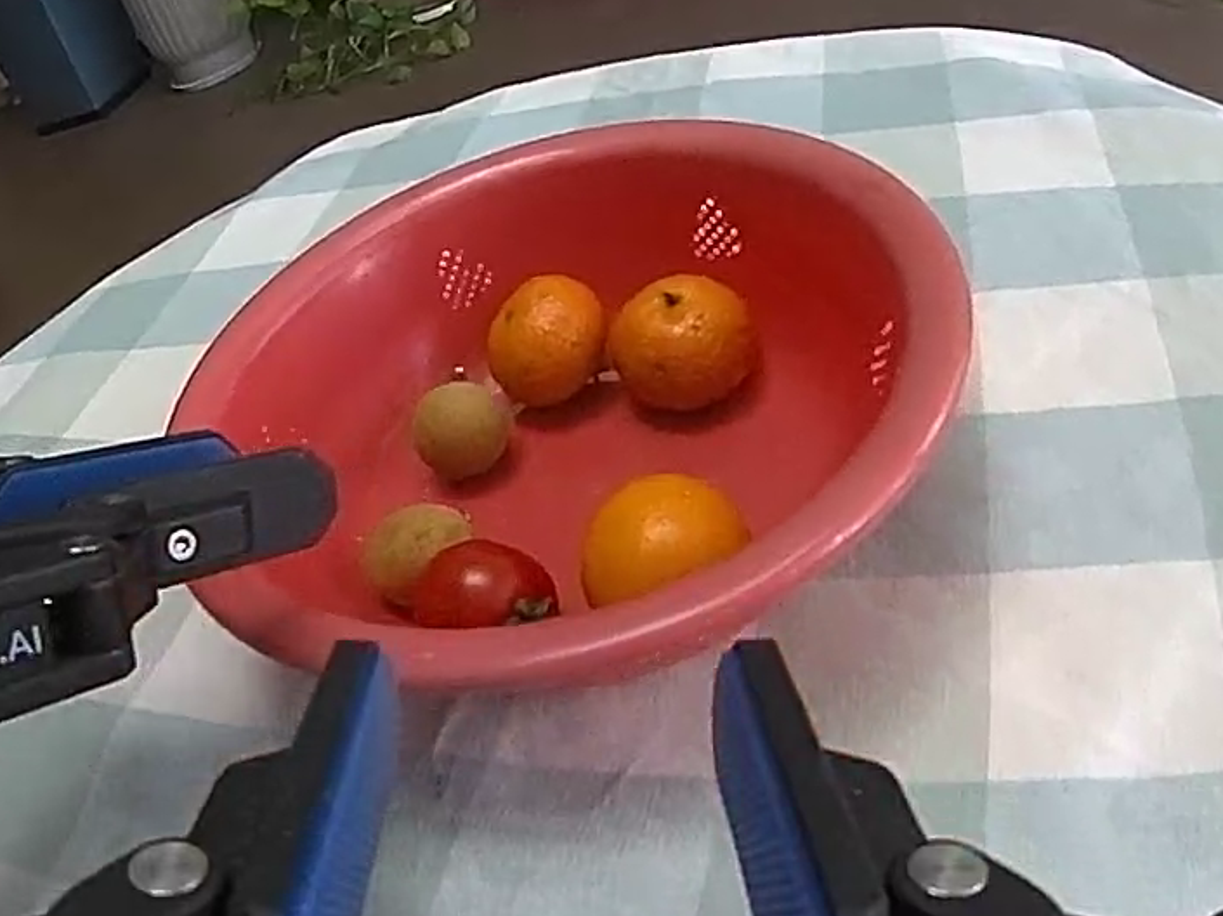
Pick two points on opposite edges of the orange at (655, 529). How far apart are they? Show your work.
True size ≈ 3.5 cm
Edge pixels: (582, 563), (729, 497)
Size in the image = √((729 − 582)² + (563 − 497)²) = 161 px
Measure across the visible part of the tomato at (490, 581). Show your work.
True size ≈ 3.1 cm
Edge pixels: (414, 587), (550, 578)
Size in the image = √((550 − 414)² + (587 − 578)²) = 136 px
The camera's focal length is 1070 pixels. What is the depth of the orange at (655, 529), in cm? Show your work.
Depth = focal length × true size / size in the image = 1070 × 3.5 / 161 = 23.3 cm
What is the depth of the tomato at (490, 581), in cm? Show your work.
Depth = focal length × true size / size in the image = 1070 × 3.1 / 136 = 24.4 cm
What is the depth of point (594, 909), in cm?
19.2
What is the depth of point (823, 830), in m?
0.085
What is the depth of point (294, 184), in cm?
49.3
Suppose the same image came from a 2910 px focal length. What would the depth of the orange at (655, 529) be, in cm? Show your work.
Depth = focal length × true size / size in the image = 2910 × 3.5 / 161 = 63.3 cm
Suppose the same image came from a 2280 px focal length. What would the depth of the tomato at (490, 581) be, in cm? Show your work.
Depth = focal length × true size / size in the image = 2280 × 3.1 / 136 = 52.0 cm
